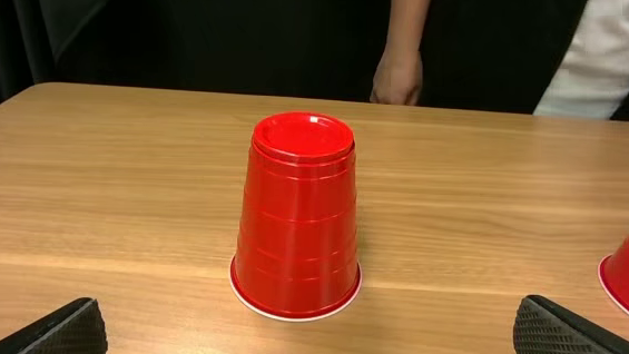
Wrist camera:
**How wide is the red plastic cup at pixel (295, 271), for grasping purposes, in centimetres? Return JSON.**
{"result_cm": 7.2}

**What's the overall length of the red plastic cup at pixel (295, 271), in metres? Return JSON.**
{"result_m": 0.135}

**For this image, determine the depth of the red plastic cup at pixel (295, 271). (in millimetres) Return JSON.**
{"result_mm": 273}

